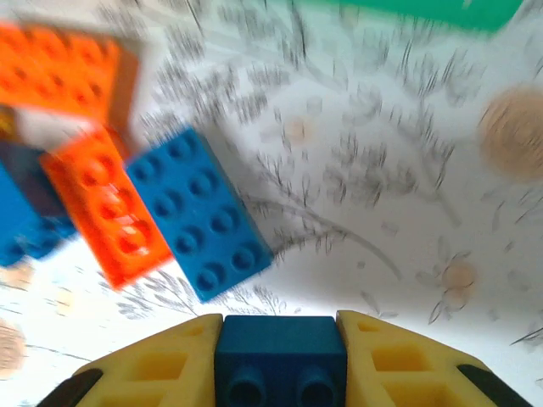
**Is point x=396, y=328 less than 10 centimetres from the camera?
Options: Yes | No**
Yes

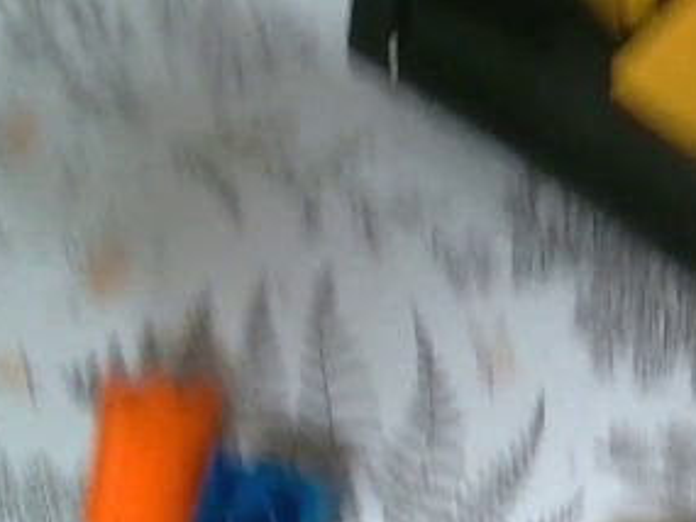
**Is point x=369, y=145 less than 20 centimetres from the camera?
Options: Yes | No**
No

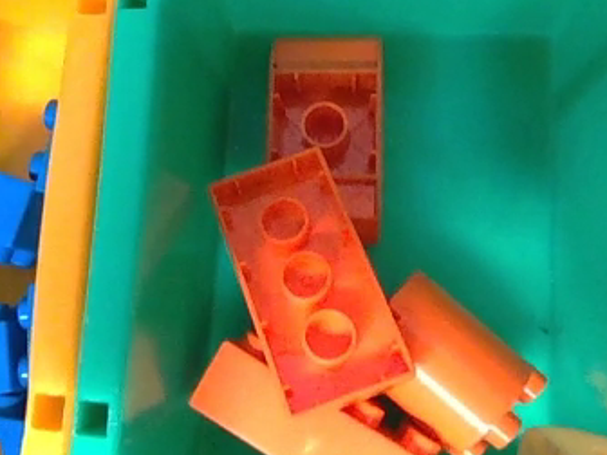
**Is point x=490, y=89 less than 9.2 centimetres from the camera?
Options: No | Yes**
No

